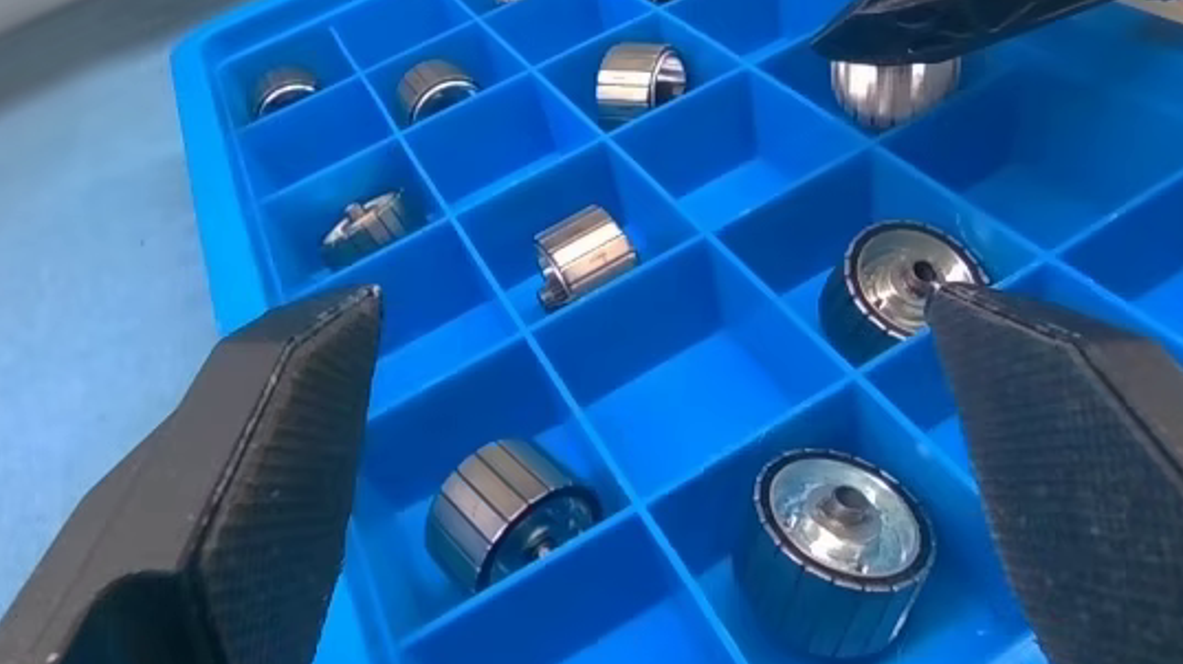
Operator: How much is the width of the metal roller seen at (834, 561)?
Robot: 3.1 cm
